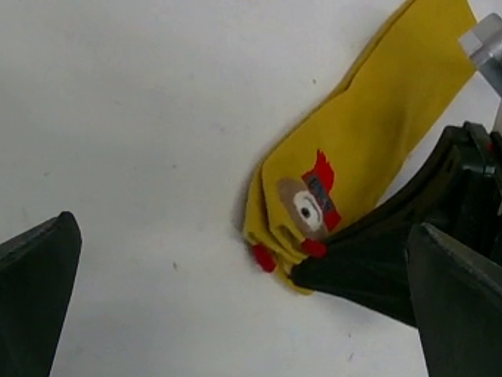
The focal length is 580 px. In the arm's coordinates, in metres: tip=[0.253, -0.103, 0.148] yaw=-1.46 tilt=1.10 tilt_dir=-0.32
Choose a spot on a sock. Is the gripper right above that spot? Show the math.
Sock: pixel (385, 95)
Spot straight below the gripper: (53, 217)
Offset right in the picture ≈ 0.211 m
Offset up in the picture ≈ 0.079 m
Picture right, in the arm's axes = (cos(yaw), sin(yaw)) = (cos(-1.46), sin(-1.46)) = (0.111, -0.994)
Picture up, in the arm's axes = (-sin(yaw), cos(yaw)) = (0.994, 0.111)
Move = offset right · picture right + offset up · picture up = 0.211 · (0.111, -0.994) + 0.079 · (0.994, 0.111) = (0.102, -0.201) m
Target = tip + move = (0.253, -0.103) + (0.102, -0.201) = (0.355, -0.304) m
Distance to move = √(0.102² + (-0.201)²) = 0.225 m
Lined up (within 0.02 m)? 0.225 ≥ 0.02, so no
